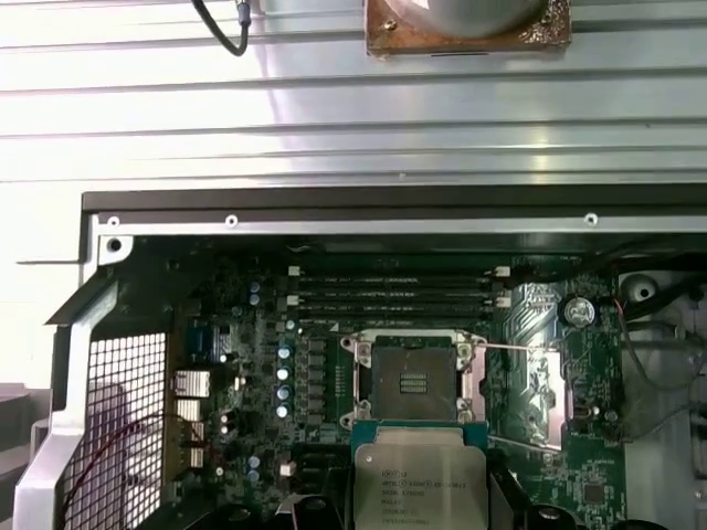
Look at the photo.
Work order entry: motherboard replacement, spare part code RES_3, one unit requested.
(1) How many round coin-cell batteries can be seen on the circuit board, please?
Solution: There is one coin-cell battery.
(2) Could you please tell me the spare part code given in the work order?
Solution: RES_3
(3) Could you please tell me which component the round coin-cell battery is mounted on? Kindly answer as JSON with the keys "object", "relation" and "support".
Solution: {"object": "coin-cell battery", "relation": "on", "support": "green circuit board"}
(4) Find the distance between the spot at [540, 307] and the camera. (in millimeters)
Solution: 302
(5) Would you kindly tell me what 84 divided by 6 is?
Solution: It is 14.
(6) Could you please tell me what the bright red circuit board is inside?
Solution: The board is green, inside a computer case.
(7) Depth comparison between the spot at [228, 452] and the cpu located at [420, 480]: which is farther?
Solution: spot at [228, 452]
